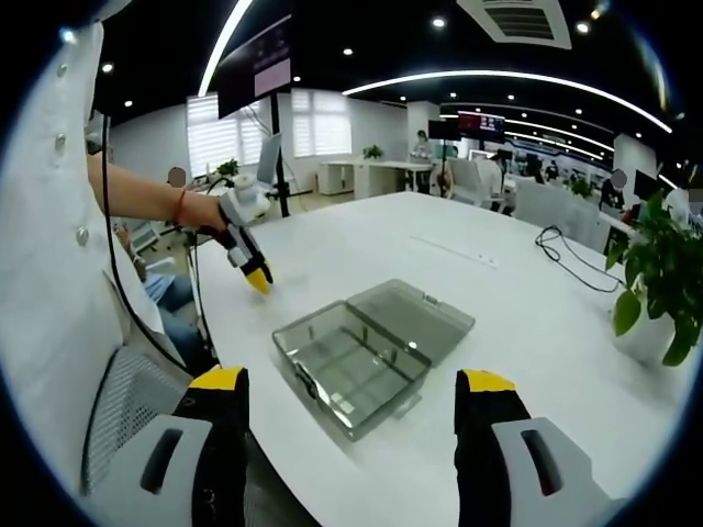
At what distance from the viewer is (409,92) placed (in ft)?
15.054

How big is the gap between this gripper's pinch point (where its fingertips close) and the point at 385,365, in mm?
172

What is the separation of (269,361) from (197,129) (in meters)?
5.165

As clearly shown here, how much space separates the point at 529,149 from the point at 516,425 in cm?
719.2

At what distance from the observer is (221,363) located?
27.5 cm

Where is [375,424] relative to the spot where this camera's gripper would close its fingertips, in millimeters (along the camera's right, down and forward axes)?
(20, 98, 74)

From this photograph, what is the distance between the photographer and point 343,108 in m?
4.864

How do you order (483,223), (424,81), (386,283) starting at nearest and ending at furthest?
(386,283) < (483,223) < (424,81)

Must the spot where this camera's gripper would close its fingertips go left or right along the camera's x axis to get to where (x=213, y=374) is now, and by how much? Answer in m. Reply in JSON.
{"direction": "left", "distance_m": 0.099}

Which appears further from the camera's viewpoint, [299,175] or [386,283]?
[299,175]

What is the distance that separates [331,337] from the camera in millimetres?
327

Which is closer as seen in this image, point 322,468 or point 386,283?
point 322,468

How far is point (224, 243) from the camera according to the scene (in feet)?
1.110

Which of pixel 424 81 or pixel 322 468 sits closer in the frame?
pixel 322 468

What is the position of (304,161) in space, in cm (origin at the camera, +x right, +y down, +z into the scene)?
(-108.4, -246.0, 486.8)

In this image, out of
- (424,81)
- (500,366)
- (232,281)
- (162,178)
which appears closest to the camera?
(500,366)

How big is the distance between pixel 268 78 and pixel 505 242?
104.9 centimetres

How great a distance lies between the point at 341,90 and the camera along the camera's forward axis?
457.6 cm

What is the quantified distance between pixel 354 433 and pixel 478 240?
0.644 m

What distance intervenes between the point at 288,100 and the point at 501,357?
573.5 centimetres

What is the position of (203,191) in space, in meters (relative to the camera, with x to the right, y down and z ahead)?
(-1.822, -0.952, 2.326)

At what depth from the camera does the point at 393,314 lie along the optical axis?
1.077 ft

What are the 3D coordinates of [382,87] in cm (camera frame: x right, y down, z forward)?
(76.6, -453.4, 446.2)

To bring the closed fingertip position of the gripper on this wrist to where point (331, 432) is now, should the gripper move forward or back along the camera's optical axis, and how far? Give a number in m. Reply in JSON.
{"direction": "forward", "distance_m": 0.076}

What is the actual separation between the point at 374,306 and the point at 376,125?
21.671ft

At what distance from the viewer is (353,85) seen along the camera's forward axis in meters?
4.434

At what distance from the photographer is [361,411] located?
222mm
